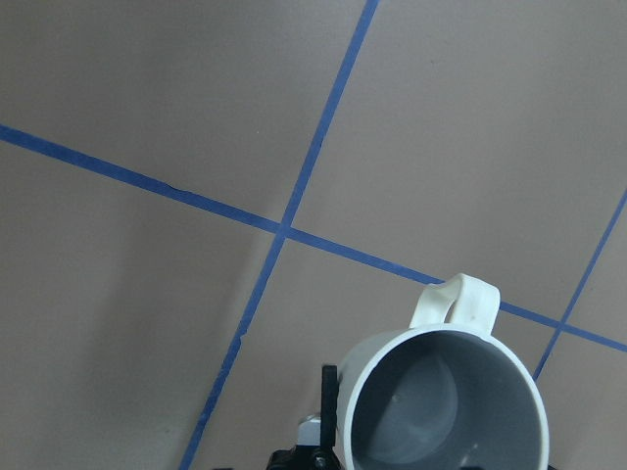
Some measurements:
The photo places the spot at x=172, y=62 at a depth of 326 millimeters.
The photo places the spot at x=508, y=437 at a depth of 197 millimeters.
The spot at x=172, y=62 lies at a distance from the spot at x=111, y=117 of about 59 millimeters.
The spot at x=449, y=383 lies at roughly 221 millimeters from the camera.
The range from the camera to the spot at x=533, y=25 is 433 millimeters.
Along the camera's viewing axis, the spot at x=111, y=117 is 321 millimeters out.
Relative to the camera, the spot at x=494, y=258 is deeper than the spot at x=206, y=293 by 112 millimeters.
